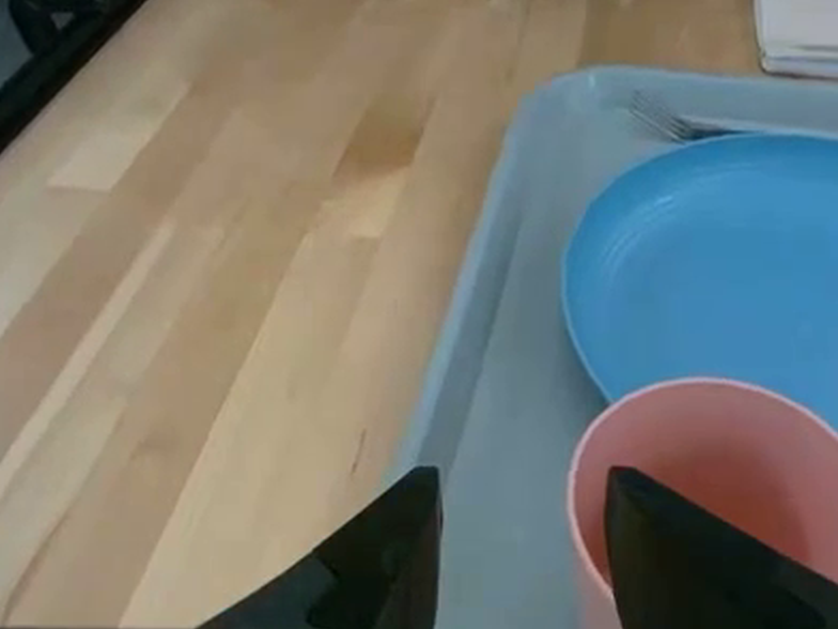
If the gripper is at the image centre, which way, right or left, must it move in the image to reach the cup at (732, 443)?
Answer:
right
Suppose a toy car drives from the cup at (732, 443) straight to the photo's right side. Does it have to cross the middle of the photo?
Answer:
no
